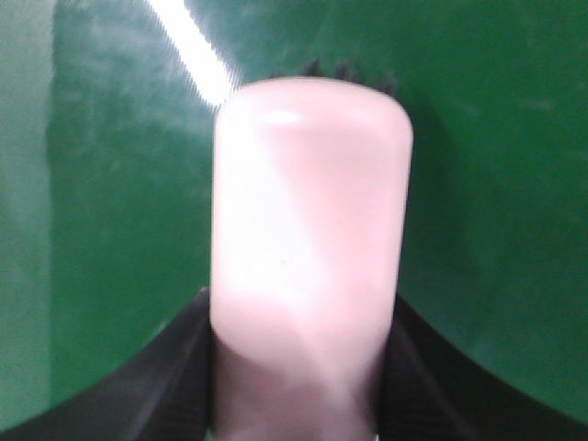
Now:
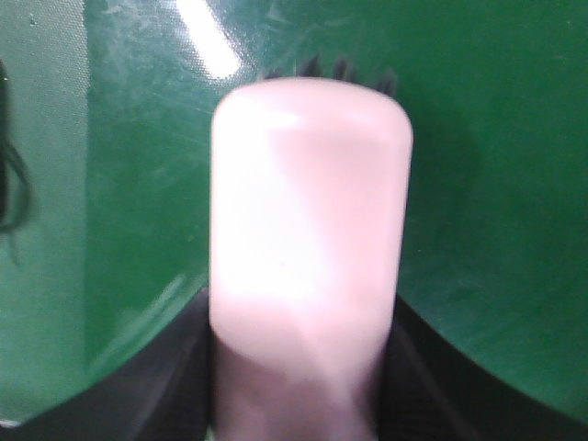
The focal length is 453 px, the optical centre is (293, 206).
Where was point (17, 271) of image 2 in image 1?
out of view
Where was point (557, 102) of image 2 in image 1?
[570, 261]
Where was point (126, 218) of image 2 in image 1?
[93, 357]
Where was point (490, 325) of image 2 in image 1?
out of view
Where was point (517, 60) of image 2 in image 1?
[527, 216]
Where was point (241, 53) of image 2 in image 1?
hidden
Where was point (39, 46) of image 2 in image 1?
out of view
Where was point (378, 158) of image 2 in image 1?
moved
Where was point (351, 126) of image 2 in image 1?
moved
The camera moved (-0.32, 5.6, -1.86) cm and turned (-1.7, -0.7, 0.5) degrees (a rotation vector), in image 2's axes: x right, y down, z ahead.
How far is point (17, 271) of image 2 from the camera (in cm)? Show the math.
Same point in image 1: out of view, so can't triangulate
Depth ≈ 24.2 cm
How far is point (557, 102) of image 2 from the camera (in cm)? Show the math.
Same point in image 1: (570, 261)
Lens distortion: small
With the camera's turn undone = (570, 261) rotated by (1.7, 0.7, -0.5) degrees = (577, 245)
Shift in y = 245 − 102 = 143 px
Pixels from centre = 245 − 206 = 39 px
Depth = (focal length × move down − pixels from centre × move ahead) ÷ shift = (453 × 5.6 − 39 × (-1.86)) ÷ 143 = (2536.8 − (-72.54)) ÷ 143 = 2609.34 ÷ 143 = 18.2 cm
